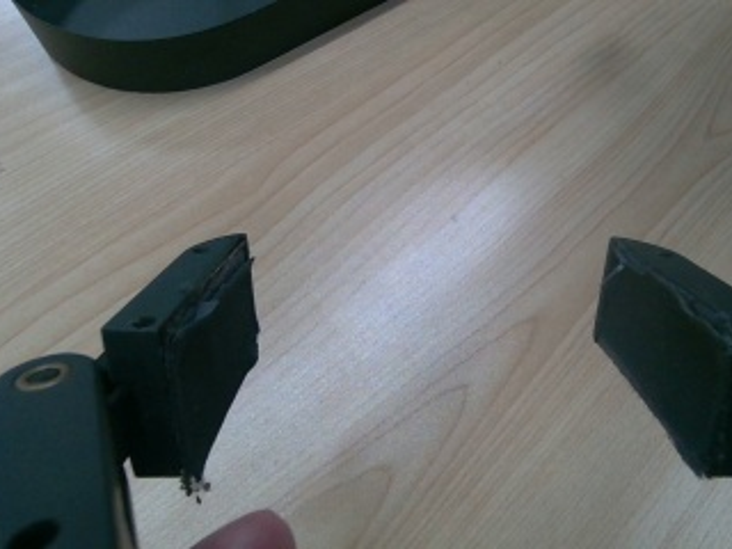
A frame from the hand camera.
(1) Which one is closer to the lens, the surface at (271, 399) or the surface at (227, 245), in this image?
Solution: surface at (227, 245)
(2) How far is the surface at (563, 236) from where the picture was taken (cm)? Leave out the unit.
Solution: 20.8
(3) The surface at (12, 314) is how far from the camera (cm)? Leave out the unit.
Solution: 19.7
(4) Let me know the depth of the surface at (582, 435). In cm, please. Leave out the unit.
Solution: 17.1
